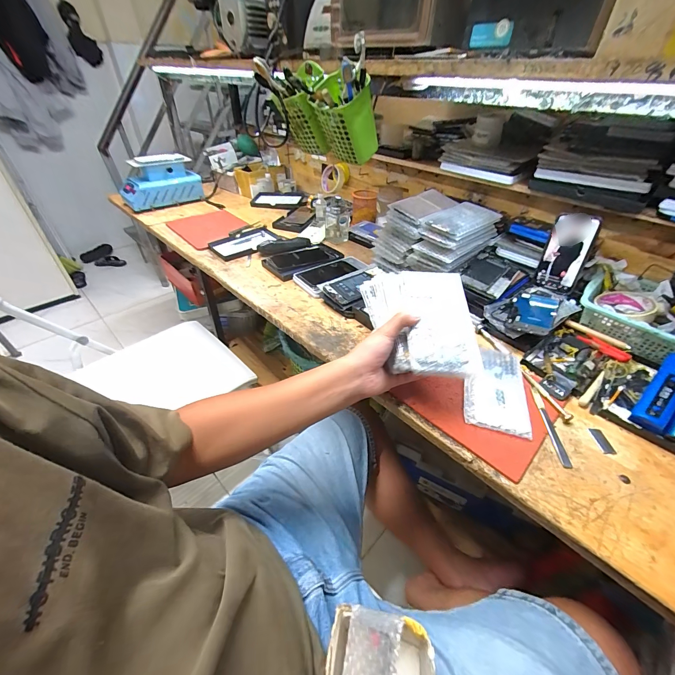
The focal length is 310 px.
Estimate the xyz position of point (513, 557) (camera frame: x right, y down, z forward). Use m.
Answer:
(0.422, 0.530, 0.753)

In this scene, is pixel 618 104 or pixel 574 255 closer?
pixel 618 104

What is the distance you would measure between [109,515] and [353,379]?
0.876 feet

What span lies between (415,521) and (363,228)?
77.3 cm

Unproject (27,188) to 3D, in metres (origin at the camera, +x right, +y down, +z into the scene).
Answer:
(-1.602, -0.769, 1.619)

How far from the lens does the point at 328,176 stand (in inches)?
41.98

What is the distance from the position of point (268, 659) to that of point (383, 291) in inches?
17.38

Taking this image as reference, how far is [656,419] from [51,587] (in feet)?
2.089

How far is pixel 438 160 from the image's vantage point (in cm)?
74.2

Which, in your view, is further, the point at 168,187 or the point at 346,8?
the point at 168,187

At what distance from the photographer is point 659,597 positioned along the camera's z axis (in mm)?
298

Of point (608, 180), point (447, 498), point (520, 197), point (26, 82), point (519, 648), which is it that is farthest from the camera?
point (26, 82)

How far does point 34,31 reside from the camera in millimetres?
1299

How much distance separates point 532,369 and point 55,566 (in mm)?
607

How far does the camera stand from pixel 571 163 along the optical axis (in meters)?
0.559

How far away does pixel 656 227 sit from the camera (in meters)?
0.565

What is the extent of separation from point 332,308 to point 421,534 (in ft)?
1.831

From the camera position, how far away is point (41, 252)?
1.450 metres

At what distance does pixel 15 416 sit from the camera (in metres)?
0.219

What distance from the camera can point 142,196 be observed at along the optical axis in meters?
0.968

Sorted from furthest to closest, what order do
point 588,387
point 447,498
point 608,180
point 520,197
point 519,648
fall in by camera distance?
point 447,498 > point 520,197 > point 608,180 > point 588,387 > point 519,648

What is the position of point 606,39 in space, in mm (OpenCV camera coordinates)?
(287, -317, 333)

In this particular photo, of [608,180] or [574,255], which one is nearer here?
[608,180]
